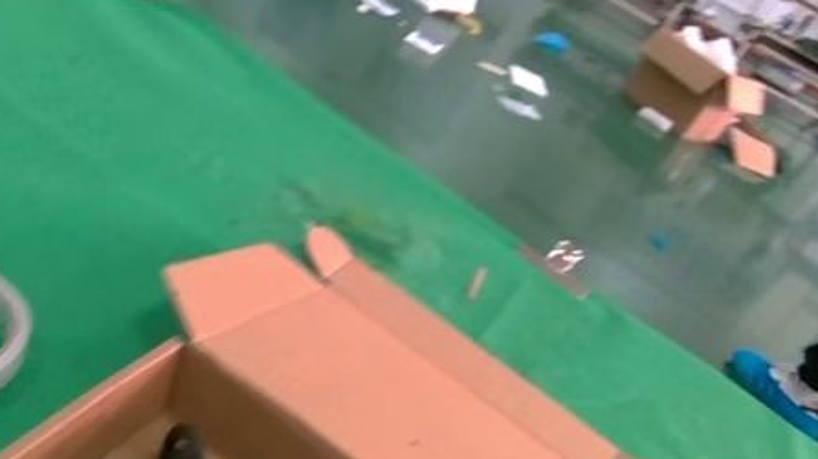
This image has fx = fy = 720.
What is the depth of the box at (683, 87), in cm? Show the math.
Real size: about 60.2 cm
Edge pixels: (640, 61), (736, 119)
Apparent size = sqrt((736 - 640)^2 + (119 - 61)^2) = 112 px
Depth = focal length * real size / apparent size = 720 * 60.2 / 112 = 387.0 cm
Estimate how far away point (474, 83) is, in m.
3.44
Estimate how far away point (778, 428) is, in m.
0.62
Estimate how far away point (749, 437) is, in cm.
59.3
